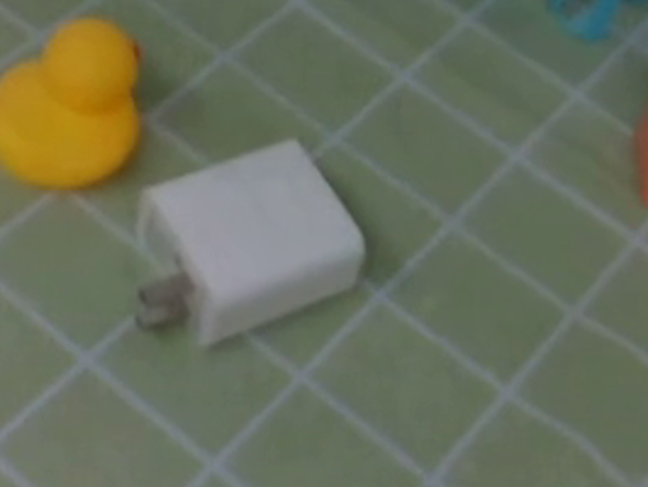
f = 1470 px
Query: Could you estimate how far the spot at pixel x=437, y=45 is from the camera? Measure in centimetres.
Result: Around 52.9 centimetres.
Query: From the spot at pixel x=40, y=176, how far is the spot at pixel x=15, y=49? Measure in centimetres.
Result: approx 6.1 centimetres
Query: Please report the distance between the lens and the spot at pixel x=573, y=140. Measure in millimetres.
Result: The depth is 516 millimetres.
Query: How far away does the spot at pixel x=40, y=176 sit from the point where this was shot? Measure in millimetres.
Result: Looks like 447 millimetres.
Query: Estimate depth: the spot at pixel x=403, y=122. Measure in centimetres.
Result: Close to 50.4 centimetres.
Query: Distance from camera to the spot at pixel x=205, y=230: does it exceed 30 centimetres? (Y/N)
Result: Y
